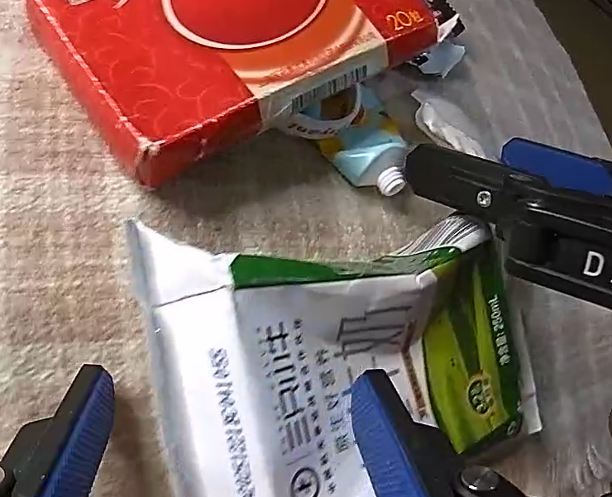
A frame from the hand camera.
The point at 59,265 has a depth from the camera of 12.2 cm.
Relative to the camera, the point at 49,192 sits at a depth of 12.7 cm.
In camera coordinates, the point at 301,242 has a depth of 16.4 cm.
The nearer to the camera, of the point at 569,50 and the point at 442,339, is the point at 442,339.
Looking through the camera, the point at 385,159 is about 17.8 cm away.
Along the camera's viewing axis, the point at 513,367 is 16.6 cm out.
